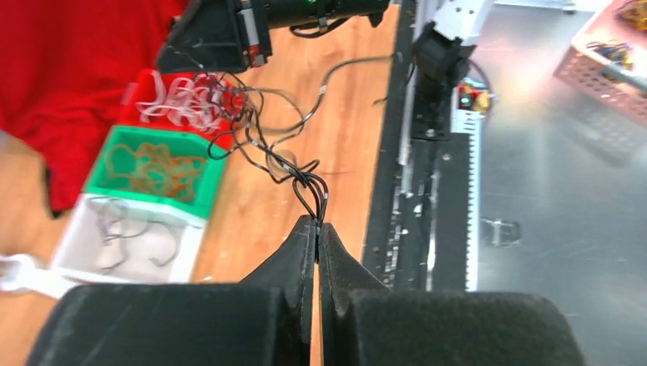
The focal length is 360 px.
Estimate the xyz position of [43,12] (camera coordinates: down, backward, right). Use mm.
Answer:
(-251, -519, -413)

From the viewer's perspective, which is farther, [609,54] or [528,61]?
[528,61]

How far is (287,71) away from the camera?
2.318 ft

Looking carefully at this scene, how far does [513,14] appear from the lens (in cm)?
72.5

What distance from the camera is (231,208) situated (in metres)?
0.594

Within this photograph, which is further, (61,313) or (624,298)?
(624,298)

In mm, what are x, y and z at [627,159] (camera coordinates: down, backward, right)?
(-38, -590, 497)

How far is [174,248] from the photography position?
0.566 m

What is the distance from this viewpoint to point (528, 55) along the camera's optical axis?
0.691 m

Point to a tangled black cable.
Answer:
[291, 170]

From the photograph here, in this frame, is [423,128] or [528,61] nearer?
[423,128]

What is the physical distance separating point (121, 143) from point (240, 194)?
210 mm

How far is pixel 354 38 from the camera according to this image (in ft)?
2.402

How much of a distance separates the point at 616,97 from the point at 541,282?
351mm

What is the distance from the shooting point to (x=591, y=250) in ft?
1.747

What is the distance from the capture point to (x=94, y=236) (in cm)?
54.4

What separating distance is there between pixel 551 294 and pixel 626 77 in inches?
14.24

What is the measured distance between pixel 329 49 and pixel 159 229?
1.527 feet
